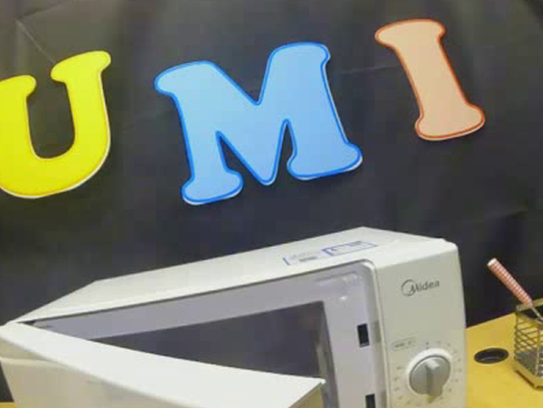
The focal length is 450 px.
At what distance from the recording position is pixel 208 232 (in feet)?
2.615

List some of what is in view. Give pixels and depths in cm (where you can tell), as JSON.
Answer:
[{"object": "round dial", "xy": [430, 374], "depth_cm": 32.8}, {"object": "white microwave", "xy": [315, 341]}]

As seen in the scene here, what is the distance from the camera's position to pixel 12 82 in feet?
2.694

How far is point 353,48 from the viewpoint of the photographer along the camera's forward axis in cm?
83.6

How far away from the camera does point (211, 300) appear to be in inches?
14.08

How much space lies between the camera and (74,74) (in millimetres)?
826

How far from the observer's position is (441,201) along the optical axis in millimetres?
798

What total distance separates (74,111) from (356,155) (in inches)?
21.74

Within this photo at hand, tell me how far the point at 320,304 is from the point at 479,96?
0.688m

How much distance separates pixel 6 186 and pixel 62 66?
1.031ft

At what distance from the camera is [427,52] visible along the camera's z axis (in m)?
0.832

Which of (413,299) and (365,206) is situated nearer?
(413,299)

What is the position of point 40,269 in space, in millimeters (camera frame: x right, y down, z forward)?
(-447, 140, 781)

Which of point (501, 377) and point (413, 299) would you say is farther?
point (501, 377)

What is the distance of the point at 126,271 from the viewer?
2.582ft

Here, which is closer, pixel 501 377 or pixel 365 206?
pixel 501 377

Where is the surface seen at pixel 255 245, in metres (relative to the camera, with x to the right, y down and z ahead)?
(-0.028, 0.084, 0.794)

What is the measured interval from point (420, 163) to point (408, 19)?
1.174 ft
